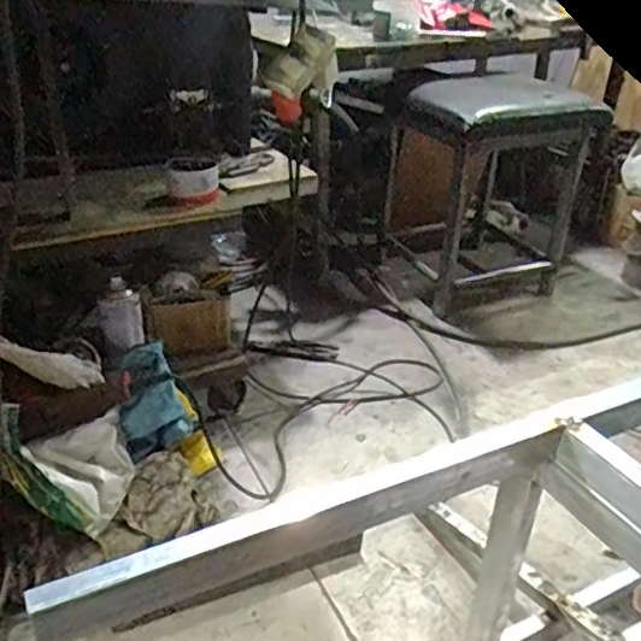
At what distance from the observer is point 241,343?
4.200ft

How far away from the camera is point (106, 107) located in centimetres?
103.9

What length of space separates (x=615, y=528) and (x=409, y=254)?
1169 millimetres

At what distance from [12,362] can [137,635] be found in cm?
40.2

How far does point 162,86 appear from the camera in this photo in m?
1.097

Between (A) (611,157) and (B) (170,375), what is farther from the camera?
(A) (611,157)

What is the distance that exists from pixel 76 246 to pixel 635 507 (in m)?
0.748

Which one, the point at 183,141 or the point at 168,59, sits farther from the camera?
the point at 183,141

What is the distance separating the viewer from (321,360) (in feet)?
4.626

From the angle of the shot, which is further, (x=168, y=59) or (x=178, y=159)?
(x=178, y=159)

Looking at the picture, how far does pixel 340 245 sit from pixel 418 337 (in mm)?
349

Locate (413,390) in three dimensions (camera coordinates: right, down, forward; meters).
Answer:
(0.183, 0.138, 1.347)

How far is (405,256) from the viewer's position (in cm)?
168.6

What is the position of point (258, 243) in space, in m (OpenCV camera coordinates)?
(-0.148, -0.182, 1.633)

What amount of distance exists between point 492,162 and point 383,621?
1.215 meters

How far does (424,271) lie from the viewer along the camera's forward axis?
5.437 ft

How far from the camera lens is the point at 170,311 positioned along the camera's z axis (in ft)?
3.678

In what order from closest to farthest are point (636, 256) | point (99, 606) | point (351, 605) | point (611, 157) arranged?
point (99, 606) → point (351, 605) → point (636, 256) → point (611, 157)

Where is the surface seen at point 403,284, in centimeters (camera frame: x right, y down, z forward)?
(19.7, -8.5, 163.6)

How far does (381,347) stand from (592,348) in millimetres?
454

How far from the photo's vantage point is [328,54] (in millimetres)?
884

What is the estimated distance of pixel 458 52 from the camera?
1517 millimetres

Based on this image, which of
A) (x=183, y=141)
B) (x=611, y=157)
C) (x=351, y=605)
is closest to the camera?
(x=351, y=605)
